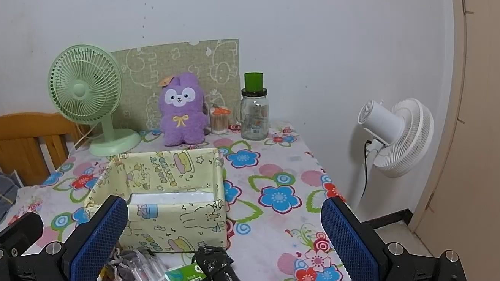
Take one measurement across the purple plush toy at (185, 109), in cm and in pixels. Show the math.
Real size ≈ 12.8 cm
Opposite edges: (161, 114), (204, 106)
Size in the image = sqrt((204 - 161)^2 + (114 - 106)^2) = 44 px
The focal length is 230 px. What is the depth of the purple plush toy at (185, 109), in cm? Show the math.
Depth = focal length * real size / size in the image = 230 * 12.8 / 44 = 66.9 cm
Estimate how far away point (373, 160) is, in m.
0.69
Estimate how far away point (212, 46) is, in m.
0.70
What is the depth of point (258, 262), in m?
0.29
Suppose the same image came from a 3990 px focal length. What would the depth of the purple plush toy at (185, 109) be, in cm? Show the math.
Depth = focal length * real size / size in the image = 3990 * 12.8 / 44 = 1160.7 cm
